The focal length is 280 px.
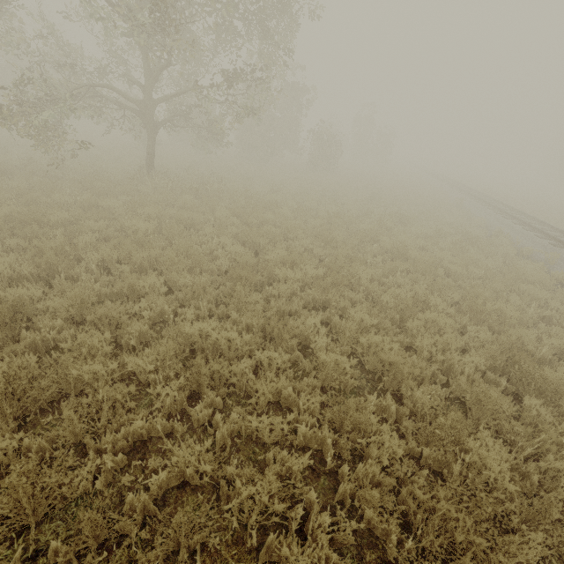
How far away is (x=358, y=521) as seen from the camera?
302 cm

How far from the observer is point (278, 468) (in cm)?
313

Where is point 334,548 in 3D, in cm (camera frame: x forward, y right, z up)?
(270, 50, -255)

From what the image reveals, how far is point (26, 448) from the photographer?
9.90 ft

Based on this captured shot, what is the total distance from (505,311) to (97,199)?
12090mm

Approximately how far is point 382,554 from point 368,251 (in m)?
7.93

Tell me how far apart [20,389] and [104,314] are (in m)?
1.39

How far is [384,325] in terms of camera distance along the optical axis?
19.2ft

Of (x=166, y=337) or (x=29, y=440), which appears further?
(x=166, y=337)

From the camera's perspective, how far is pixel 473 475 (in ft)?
11.0

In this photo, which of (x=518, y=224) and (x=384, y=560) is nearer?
(x=384, y=560)

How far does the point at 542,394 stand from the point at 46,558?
265 inches

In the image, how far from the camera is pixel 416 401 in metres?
4.30

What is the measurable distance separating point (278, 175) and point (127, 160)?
9386mm

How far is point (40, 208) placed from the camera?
7602mm

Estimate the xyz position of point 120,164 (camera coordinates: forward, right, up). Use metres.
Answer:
(14.21, -8.15, 5.93)

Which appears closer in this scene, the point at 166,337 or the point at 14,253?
the point at 166,337

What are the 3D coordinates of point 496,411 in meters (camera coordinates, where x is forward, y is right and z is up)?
(4.21, 3.21, -1.94)

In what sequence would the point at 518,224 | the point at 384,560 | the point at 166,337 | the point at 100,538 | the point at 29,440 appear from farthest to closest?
the point at 518,224
the point at 166,337
the point at 29,440
the point at 384,560
the point at 100,538

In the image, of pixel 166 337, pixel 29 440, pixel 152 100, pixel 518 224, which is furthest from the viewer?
pixel 518 224

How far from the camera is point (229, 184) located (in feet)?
46.5

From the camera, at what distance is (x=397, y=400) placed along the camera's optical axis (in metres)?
4.52
